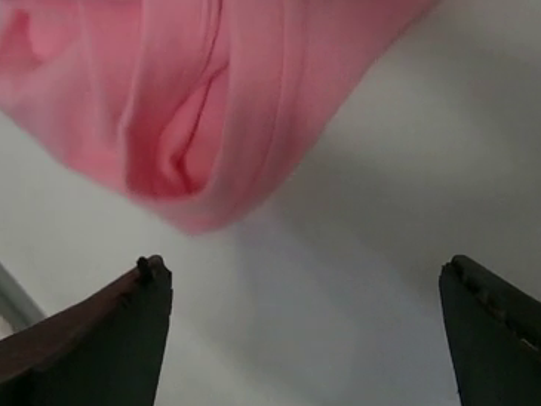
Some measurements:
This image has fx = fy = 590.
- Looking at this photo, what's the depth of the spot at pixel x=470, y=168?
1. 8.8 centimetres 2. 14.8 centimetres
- 2
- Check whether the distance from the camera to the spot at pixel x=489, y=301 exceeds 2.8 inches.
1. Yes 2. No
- 1
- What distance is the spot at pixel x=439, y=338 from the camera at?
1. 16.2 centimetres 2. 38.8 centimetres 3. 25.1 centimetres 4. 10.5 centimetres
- 1
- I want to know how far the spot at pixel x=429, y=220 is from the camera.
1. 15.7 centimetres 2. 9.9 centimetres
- 1
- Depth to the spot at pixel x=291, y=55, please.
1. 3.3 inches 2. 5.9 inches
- 2
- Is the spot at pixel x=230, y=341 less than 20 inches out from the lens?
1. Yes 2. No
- 1
